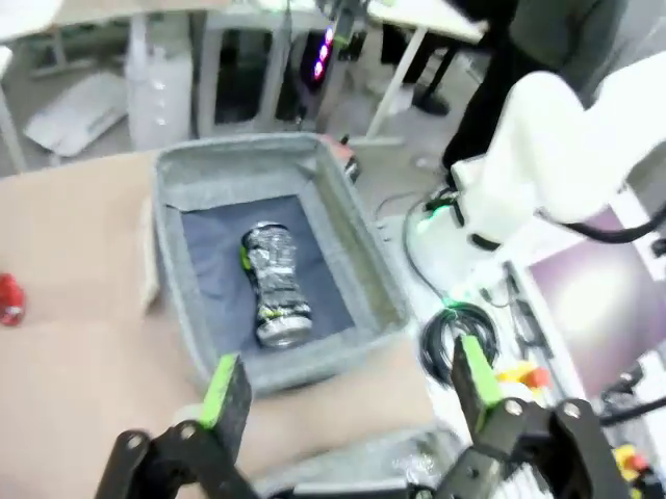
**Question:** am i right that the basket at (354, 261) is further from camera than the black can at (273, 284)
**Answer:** yep

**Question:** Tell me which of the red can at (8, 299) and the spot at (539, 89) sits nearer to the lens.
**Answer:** It looks like the red can at (8, 299) is nearer.

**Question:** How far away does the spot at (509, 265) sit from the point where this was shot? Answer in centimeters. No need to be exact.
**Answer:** 72 centimeters.

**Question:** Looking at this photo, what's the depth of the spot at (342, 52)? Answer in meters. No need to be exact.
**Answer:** Its depth is about 1.37 meters.

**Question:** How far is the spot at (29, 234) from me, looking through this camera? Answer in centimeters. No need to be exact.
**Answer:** Looks like 37 centimeters.

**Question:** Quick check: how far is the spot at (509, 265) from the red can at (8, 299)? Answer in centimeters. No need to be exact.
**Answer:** Estimated: 83 centimeters.

